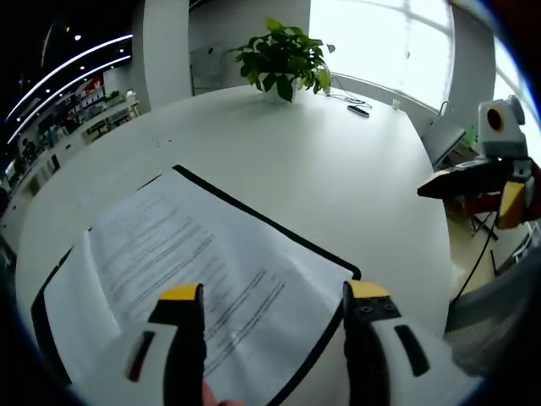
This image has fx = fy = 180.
what is distance of the spot at (336,141) to the camera
(a) 69.4 centimeters
(b) 130.0 centimeters
(c) 19.8 centimeters
(d) 37.0 centimeters
Answer:
d
what is distance of the spot at (415,276) to the camera
(a) 9.5 centimeters
(b) 32.4 centimeters
(c) 21.5 centimeters
(d) 14.3 centimeters
Answer:
d
what is distance of the spot at (306,294) to the camera
(a) 12.6 centimeters
(b) 21.1 centimeters
Answer:
a
what is distance of the spot at (297,50) to the camera
(a) 21.8 centimeters
(b) 44.1 centimeters
(c) 10.8 centimeters
Answer:
b
what is distance of the spot at (272,267) to the camera
(a) 14.6 centimeters
(b) 9.4 centimeters
Answer:
a
what is distance of the spot at (360,124) to the camera
(a) 20.5 centimeters
(b) 32.0 centimeters
(c) 49.8 centimeters
Answer:
c
Using depth, how far is the spot at (336,141) from the spot at (415,276)?
(a) 68.4 centimeters
(b) 31.9 centimeters
(c) 6.9 centimeters
(d) 14.9 centimeters
Answer:
b
camera to the spot at (389,135) distance pls
(a) 46.5 centimeters
(b) 26.4 centimeters
Answer:
a
